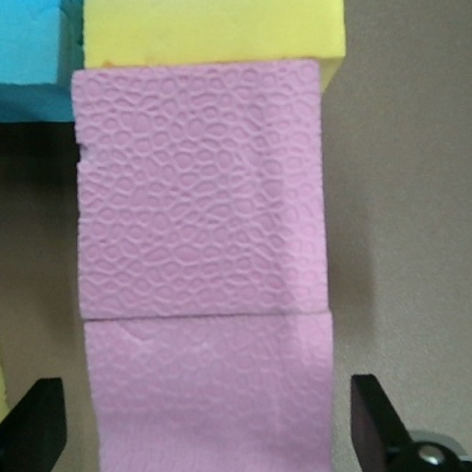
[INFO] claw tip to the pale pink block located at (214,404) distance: 5cm
